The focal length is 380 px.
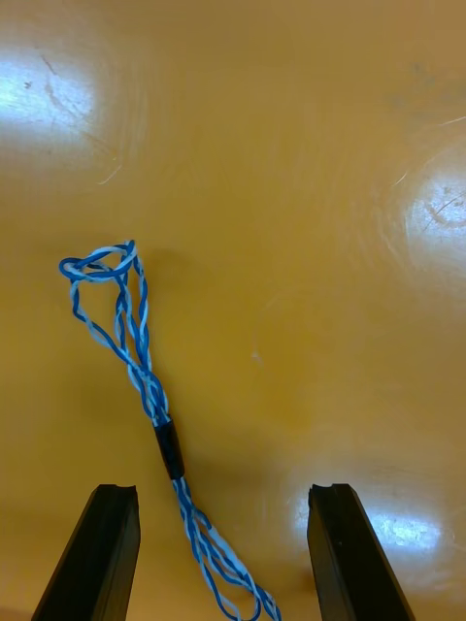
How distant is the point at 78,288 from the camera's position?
0.358 feet

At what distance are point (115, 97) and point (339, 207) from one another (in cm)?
6.4

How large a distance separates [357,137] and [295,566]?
14.0cm

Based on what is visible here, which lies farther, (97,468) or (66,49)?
(97,468)

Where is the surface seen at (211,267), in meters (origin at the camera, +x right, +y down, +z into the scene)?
(-0.004, -0.012, 0.106)

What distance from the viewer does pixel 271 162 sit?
9.9cm

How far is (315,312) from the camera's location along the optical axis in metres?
0.11

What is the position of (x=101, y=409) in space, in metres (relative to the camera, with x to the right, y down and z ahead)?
(-0.038, 0.031, 0.119)

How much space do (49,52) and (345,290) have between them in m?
0.10

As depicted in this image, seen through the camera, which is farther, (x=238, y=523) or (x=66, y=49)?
(x=238, y=523)

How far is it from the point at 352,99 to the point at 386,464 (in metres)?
0.11

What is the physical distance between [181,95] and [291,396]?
0.290 feet

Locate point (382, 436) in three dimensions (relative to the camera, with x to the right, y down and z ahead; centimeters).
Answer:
(4.9, 4.0, 12.0)

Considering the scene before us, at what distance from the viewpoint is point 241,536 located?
0.429 ft

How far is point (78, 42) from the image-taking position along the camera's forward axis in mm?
92

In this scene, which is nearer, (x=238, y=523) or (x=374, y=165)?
(x=374, y=165)

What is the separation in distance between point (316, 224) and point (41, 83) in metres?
0.08

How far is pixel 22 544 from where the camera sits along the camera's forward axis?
0.13 m

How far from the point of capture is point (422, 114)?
0.313 ft

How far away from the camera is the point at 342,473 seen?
4.86 inches

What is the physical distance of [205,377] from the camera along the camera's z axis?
0.377 ft
